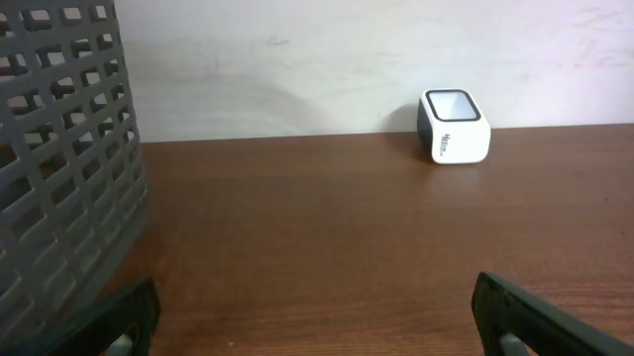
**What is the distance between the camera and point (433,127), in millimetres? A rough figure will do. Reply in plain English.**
Roughly 492 mm from the viewpoint.

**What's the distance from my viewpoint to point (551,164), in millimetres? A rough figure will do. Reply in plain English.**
Around 503 mm.

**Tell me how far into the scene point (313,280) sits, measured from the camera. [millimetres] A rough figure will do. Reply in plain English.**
Around 316 mm.

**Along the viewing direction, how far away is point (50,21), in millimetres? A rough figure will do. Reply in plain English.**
Its depth is about 234 mm.

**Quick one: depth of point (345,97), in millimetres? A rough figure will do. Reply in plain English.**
The camera is 598 mm from point (345,97).

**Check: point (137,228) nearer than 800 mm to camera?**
Yes.

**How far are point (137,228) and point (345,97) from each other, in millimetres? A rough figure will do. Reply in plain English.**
That's roughly 404 mm.

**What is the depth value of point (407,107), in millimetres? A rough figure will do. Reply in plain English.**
About 609 mm.

